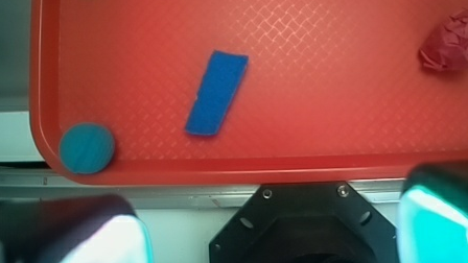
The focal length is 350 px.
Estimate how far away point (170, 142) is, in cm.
27.8
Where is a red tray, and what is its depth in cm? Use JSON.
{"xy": [274, 152], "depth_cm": 27.9}
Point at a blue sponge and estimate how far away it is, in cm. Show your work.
Location: (218, 94)
Endpoints: (201, 136), (231, 54)
Size in the image = √((231 - 201)² + (136 - 54)²) = 87 px
True size ≈ 6.7 cm
Depth = focal length × true size / size in the image = 350 × 6.7 / 87 = 27.0 cm
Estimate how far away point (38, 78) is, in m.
0.266
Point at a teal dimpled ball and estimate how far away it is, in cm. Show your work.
Location: (89, 147)
Endpoints: (60, 149), (114, 149)
Size in the image = 114 - 60 = 54 px
True size ≈ 4.2 cm
Depth = focal length × true size / size in the image = 350 × 4.2 / 54 = 27.2 cm
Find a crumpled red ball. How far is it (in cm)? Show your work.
Location: (455, 43)
Endpoints: (441, 24), (463, 69)
Size in the image = √((463 - 441)² + (69 - 24)²) = 50 px
True size ≈ 3.9 cm
Depth = focal length × true size / size in the image = 350 × 3.9 / 50 = 27.3 cm
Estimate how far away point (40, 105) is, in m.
0.266
